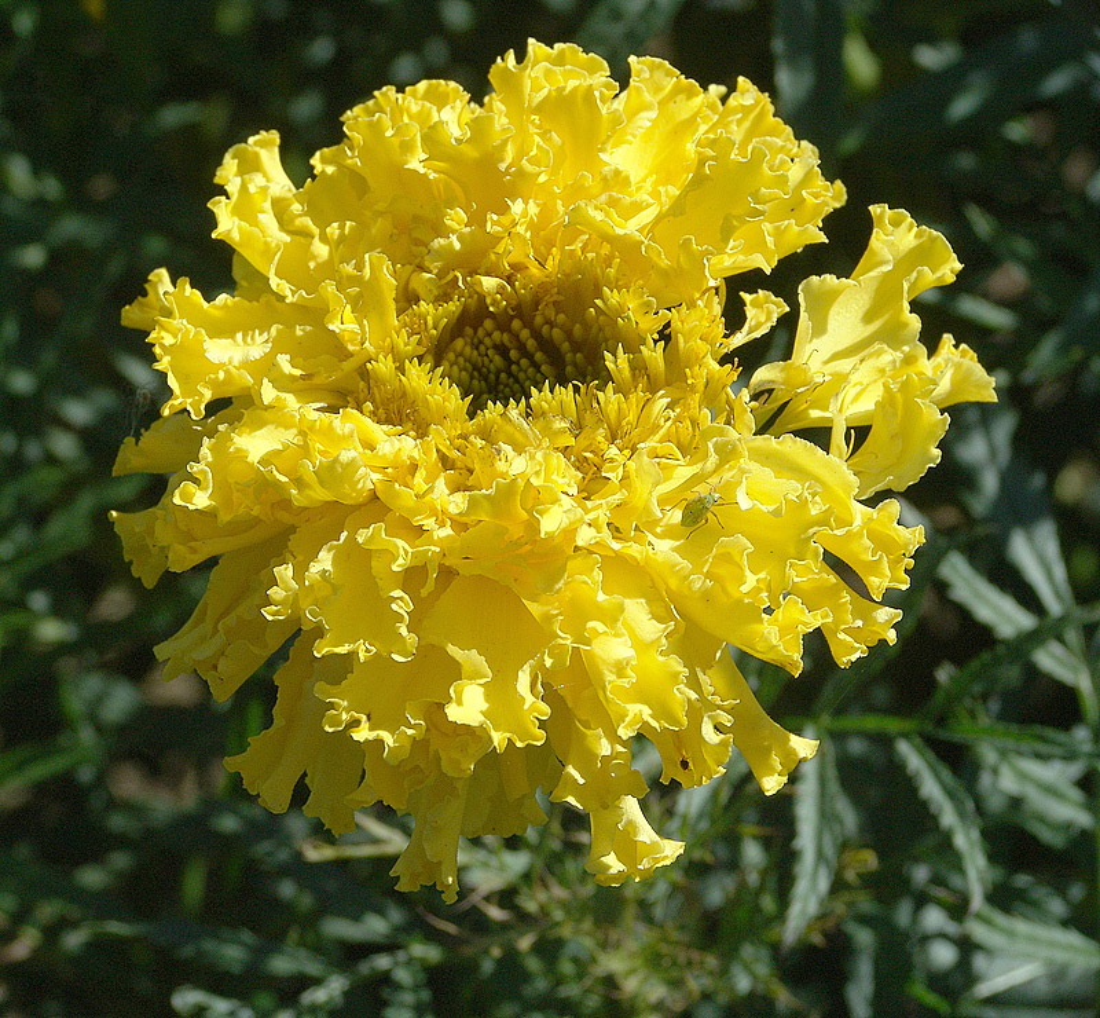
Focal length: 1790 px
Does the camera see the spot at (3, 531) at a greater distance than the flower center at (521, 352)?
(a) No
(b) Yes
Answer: (b)
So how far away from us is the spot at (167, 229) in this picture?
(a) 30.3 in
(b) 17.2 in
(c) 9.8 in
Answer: (c)
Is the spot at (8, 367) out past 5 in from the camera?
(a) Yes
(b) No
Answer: (a)
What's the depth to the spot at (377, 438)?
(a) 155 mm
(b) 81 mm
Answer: (a)
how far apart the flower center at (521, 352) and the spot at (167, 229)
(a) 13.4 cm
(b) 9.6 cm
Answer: (b)
